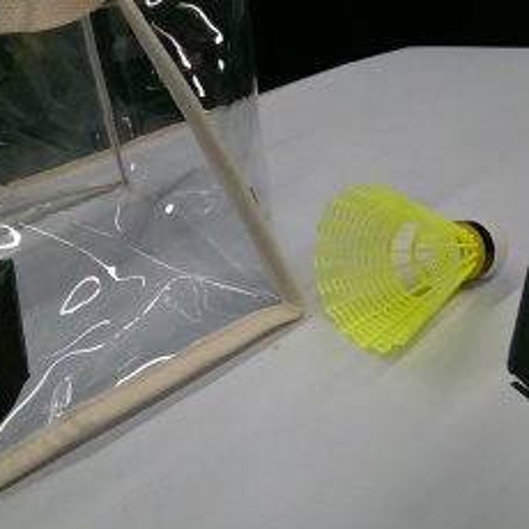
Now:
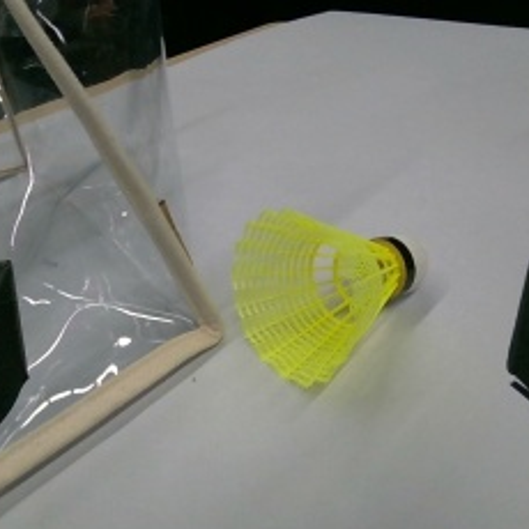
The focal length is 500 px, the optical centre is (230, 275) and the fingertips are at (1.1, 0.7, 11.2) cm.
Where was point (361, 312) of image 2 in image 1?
[438, 290]
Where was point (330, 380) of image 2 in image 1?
[406, 351]
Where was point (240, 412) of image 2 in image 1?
[319, 374]
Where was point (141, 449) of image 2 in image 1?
[226, 399]
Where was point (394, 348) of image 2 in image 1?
[473, 324]
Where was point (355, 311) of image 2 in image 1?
[433, 290]
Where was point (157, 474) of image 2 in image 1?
[240, 421]
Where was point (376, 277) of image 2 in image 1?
[453, 255]
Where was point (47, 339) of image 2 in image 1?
[141, 311]
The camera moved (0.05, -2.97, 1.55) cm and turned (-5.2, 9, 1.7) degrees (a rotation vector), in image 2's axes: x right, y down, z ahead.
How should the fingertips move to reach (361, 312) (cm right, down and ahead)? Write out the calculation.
Same point in image 1: (438, 290)
Lens distortion: small
Without the rotation = (438, 290) rotated by (5.2, -9, -1.7) degrees = (351, 240)
Shift in y = 240 - 312 = -72 px
Pixels from centre = 240 - 275 = -35 px
Depth = (focal length * move down - pixels from centre * move ahead) / shift = (500 * (-2.97) - (-35) * 1.55) / (-72) = (-1485 - (-54.25)) / (-72) = -1430.75 / (-72) = 19.9 cm
Right of the camera = (x - centre x) * depth / focal length = (361 - 230) * 19.9 / 500 = 5.2 cm
Down from the camera = (y - centre y) * depth / focal length = (312 - 275) * 19.9 / 500 = 1.5 cm
From the fingertips = (right, down, depth) - fingertips = (5.2, 1.5, 19.9) - (1.1, 0.7, 11.2) = (4.1, 0.8, 8.7) cm
Between the fingers? no
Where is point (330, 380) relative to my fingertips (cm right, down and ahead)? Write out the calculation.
Same point in image 1: (406, 351)
Lens distortion: small
Without the rotation = (406, 351) rotated by (5.2, -9, -1.7) degrees = (322, 299)
Shift in y = 299 - 380 = -81 px
Pixels from centre = 299 - 275 = 24 px
Depth = (focal length * move down - pixels from centre * move ahead) / shift = (500 * (-2.97) - 24 * 1.55) / (-81) = (-1485 - 37.2) / (-81) = -1522.2 / (-81) = 18.8 cm
Right of the camera = (x - centre x) * depth / focal length = (330 - 230) * 18.8 / 500 = 3.8 cm
Down from the camera = (y - centre y) * depth / focal length = (380 - 275) * 18.8 / 500 = 3.9 cm
From the fingertips = (right, down, depth) - fingertips = (3.8, 3.9, 18.8) - (1.1, 0.7, 11.2) = (2.7, 3.2, 7.6) cm
Between the fingers? no
